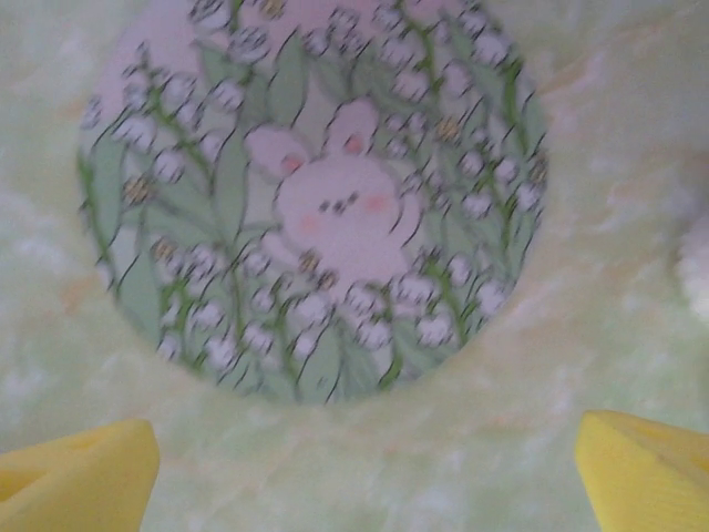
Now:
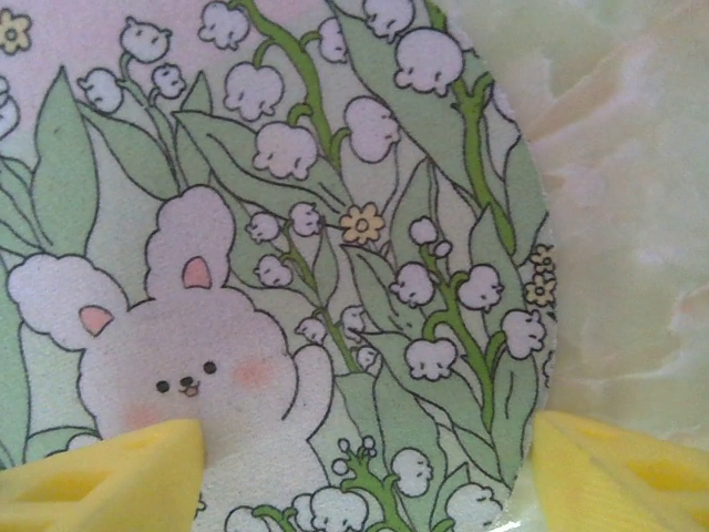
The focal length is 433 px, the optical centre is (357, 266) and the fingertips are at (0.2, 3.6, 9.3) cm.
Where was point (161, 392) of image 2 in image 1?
[322, 211]
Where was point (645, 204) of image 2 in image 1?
[597, 135]
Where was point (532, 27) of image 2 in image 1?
[544, 37]
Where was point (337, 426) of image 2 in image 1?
[419, 239]
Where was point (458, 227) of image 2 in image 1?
[497, 136]
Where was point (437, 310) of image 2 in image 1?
[482, 179]
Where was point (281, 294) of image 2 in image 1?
[398, 161]
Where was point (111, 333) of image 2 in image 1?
[299, 173]
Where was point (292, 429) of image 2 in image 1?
[394, 239]
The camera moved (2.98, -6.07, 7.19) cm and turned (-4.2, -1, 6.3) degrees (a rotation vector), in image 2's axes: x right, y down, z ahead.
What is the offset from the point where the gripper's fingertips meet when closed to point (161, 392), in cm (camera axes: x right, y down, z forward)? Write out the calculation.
In image 1: (322, 211)
Lens distortion: small
With the camera's turn undone = (322, 211) rotated by (4.2, 1, -6.3) degrees = (322, 182)
Disparity in y = 182 − 392 = -210 px
Pixels from centre = 182 − 266 = -84 px
Depth = (focal length × move down − pixels from centre × move ahead) ÷ disparity = (433 × (-6.07) − (-84) × 7.19) ÷ (-210) = (-2628.31 − (-603.96)) ÷ (-210) = -2024.35 ÷ (-210) = 9.6 cm
Right of the camera = (x − centre x) × depth ÷ focal length = (161 − 357) × 9.6 ÷ 433 = -4.3 cm
Down from the camera = (y − centre y) × depth ÷ focal length = (392 − 266) × 9.6 ÷ 433 = 2.8 cm
Offset = (right, down, depth) − fingertips = (-4.3, 2.8, 9.6) − (0.2, 3.6, 9.3) = (-4.5, -0.8, 0.3) cm
If I closed now, would that point be between the fingertips? maybe
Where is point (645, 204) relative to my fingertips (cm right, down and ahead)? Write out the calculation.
In image 1: (597, 135)
Lens distortion: small
With the camera's turn undone = (597, 135) rotated by (4.2, 1, -6.3) degrees = (596, 71)
Disparity in y = 71 − 204 = -133 px
Pixels from centre = 71 − 266 = -195 px
Depth = (focal length × move down − pixels from centre × move ahead) ÷ disparity = (433 × (-6.07) − (-195) × 7.19) ÷ (-133) = (-2628.31 − (-1402.05)) ÷ (-133) = -1226.26 ÷ (-133) = 9.2 cm
Right of the camera = (x − centre x) × depth ÷ focal length = (645 − 357) × 9.2 ÷ 433 = 6.1 cm
Down from the camera = (y − centre y) × depth ÷ focal length = (204 − 266) × 9.2 ÷ 433 = -1.3 cm
Offset = (right, down, depth) − fingertips = (6.1, -1.3, 9.2) − (0.2, 3.6, 9.3) = (5.9, -4.9, -0.1) cm
If I closed now, would that point be between the fingertips? no
